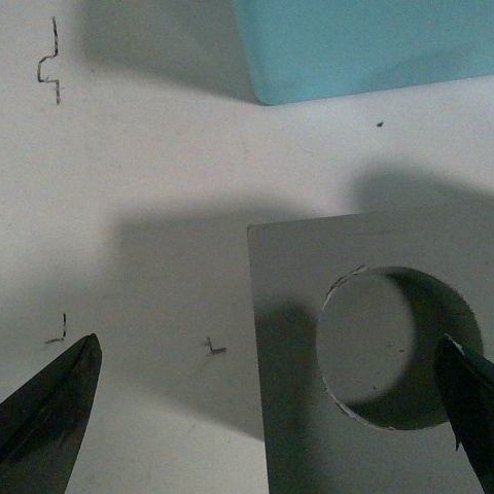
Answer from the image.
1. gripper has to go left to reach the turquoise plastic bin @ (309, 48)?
No.
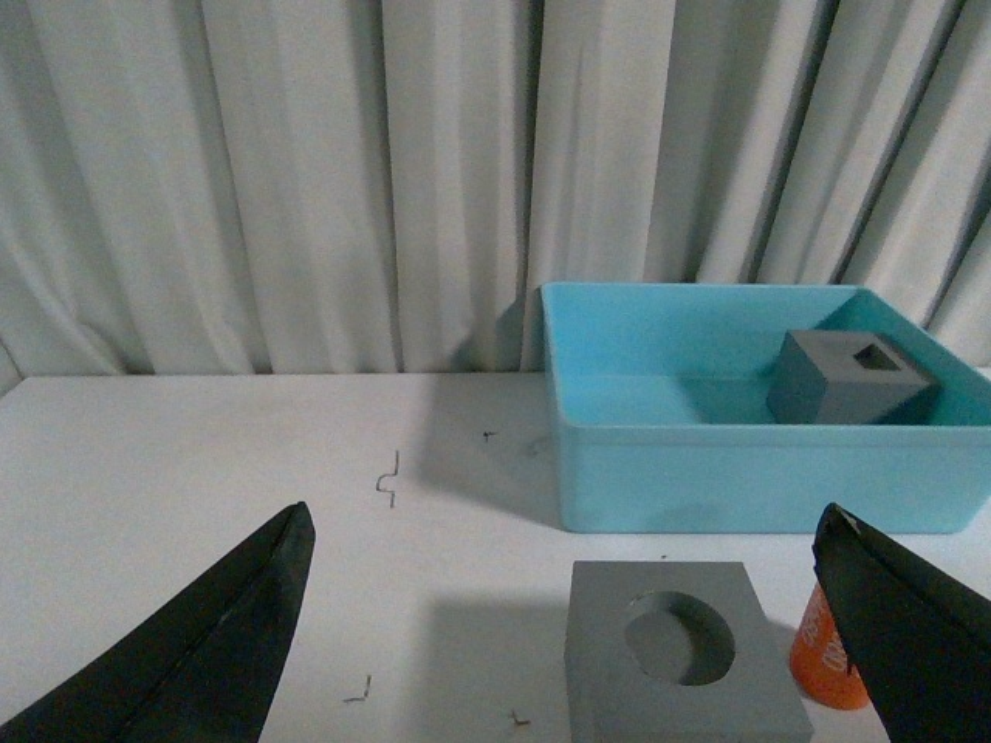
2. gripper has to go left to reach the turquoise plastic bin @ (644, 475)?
No.
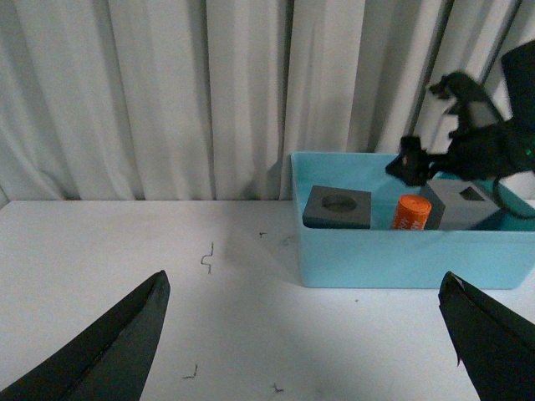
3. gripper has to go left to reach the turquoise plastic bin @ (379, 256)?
No.
